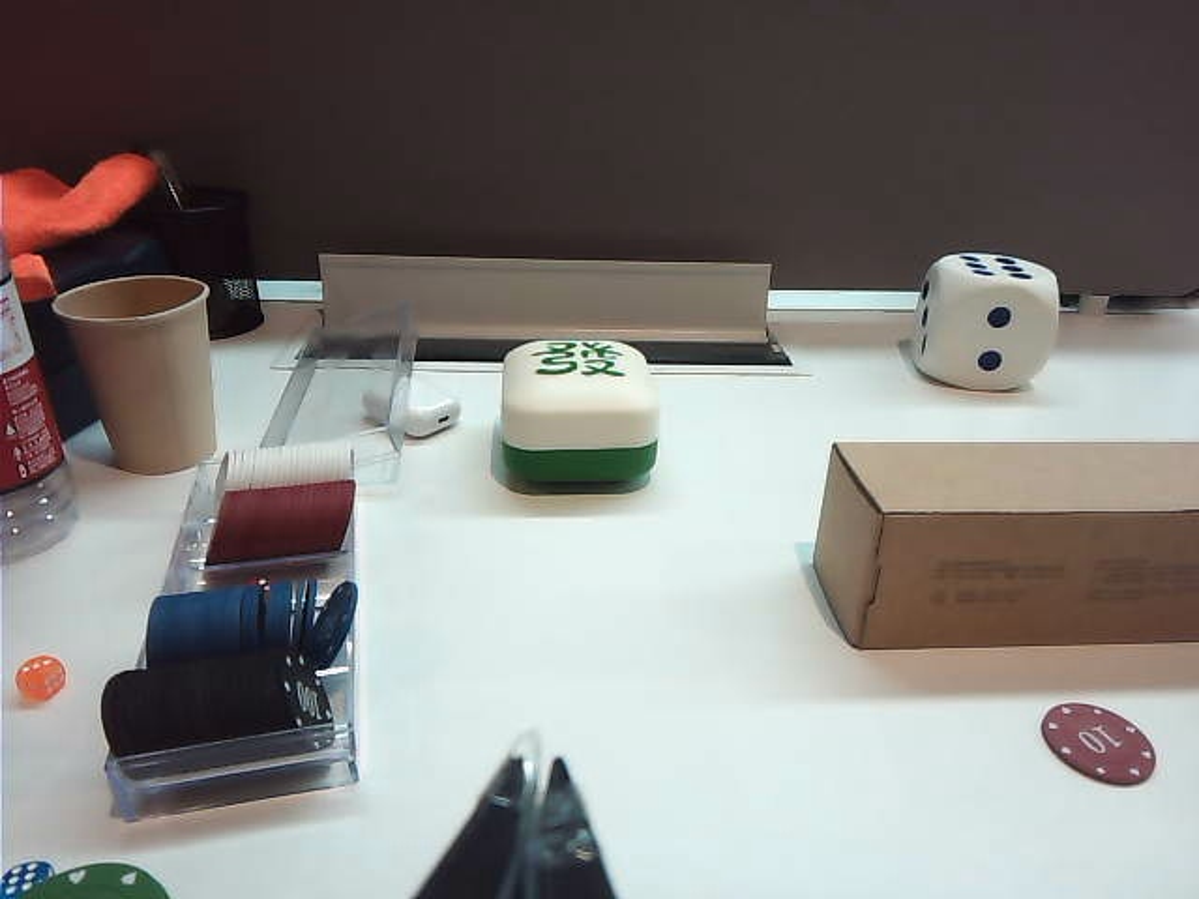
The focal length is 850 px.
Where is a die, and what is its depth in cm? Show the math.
Pixel: (984, 336)
Edges: (979, 387), (992, 255)
Size in the image = √((992 - 979)² + (387 - 255)²) = 133 px
Physical size ≈ 10.1 cm
Depth = focal length × physical size / size in the image = 850 × 10.1 / 133 = 64.5 cm
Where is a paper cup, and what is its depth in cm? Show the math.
Pixel: (139, 328)
Edges: (129, 278), (140, 473)
Size in the image = √((140 - 129)² + (473 - 278)²) = 195 px
Physical size ≈ 10.7 cm
Depth = focal length × physical size / size in the image = 850 × 10.7 / 195 = 46.6 cm
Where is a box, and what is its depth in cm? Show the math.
Pixel: (950, 544)
Edges: (1006, 444), (1006, 643)
Size in the image = 643 - 444 = 199 px
Physical size ≈ 8.8 cm
Depth = focal length × physical size / size in the image = 850 × 8.8 / 199 = 37.6 cm
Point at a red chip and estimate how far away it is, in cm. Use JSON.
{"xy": [1100, 744], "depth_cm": 31.9}
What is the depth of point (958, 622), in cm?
36.1
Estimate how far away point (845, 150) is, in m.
0.70
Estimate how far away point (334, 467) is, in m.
0.41
